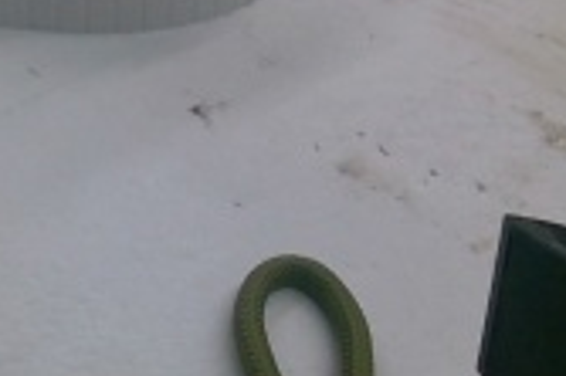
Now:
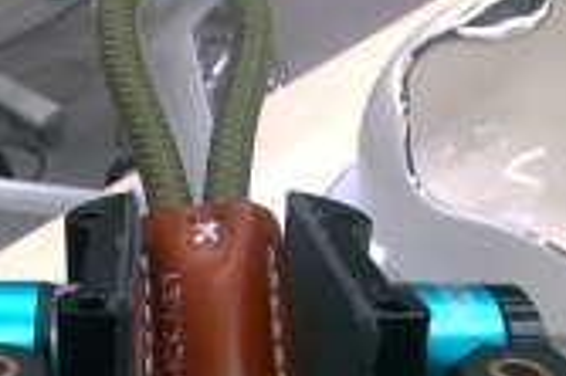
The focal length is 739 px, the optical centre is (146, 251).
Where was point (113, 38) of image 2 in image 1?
moved
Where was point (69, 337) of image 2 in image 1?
on the gripper
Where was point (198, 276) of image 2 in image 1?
moved
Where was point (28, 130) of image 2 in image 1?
out of view
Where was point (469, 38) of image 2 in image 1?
out of view
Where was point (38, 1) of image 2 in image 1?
out of view
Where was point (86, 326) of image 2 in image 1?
on the gripper
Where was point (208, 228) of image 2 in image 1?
moved
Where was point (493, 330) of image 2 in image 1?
on the gripper
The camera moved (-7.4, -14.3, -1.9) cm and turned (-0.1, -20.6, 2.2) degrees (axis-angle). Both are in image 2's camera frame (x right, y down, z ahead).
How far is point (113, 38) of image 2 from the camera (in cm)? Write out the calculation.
Match in image 1: it moved, so can't triangulate
Depth: about 13.1 cm
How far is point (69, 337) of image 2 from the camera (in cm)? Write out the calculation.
Match in image 1: it moves with the camera, so can't triangulate
Depth: about 8.1 cm
